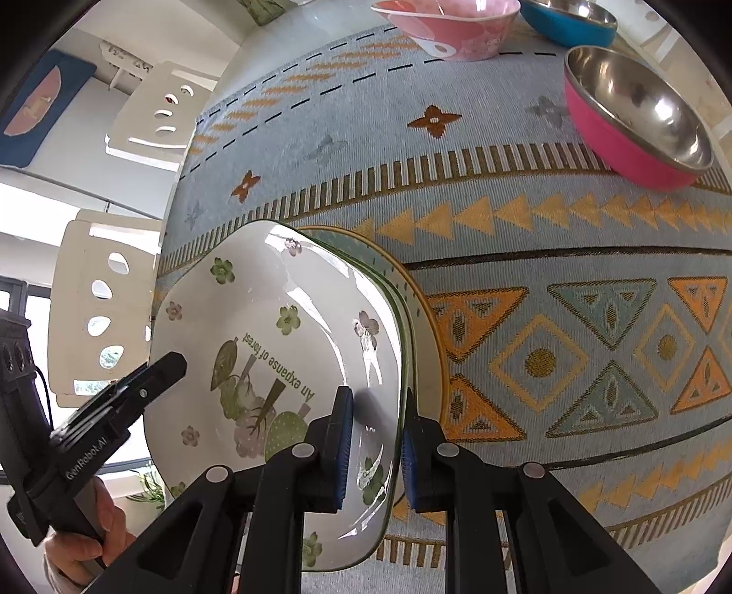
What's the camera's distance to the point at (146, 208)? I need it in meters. 0.729 meters
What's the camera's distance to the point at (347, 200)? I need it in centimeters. 20.2 centimeters
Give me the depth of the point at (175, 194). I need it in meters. 0.334 meters
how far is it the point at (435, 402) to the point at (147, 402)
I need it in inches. 6.6 inches
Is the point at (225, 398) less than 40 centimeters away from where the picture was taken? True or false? True
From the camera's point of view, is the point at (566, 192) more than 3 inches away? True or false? True
